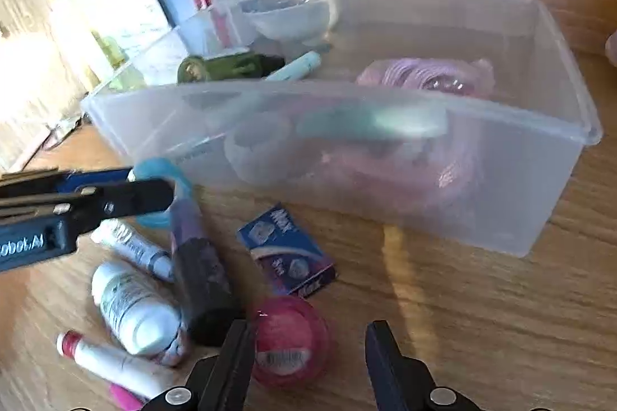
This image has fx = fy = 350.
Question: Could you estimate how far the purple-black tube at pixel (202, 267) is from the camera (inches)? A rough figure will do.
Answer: 5 in

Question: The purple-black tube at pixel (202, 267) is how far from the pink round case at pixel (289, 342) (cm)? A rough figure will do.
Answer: 5 cm

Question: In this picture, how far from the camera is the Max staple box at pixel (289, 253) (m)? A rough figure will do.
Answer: 0.16 m

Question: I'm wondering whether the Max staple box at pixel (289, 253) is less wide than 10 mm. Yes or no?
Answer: no

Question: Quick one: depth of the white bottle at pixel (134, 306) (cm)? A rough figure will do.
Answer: 13 cm

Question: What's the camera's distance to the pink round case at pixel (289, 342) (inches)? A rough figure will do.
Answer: 5 in

